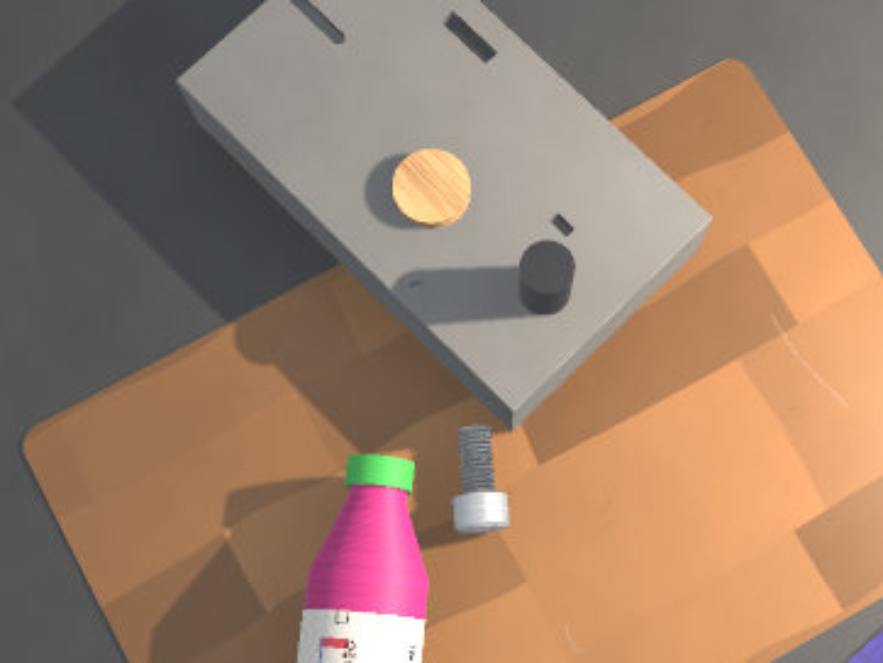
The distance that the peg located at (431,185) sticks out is 0.3 inches.
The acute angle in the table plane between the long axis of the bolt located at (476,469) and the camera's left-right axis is 86 deg.
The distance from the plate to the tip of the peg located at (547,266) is 1.3 inches.
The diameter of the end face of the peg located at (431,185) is 1.4 inches.
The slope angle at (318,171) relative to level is 0 deg.
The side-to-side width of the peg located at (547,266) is 0.9 inches.
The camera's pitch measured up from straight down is 15 deg.
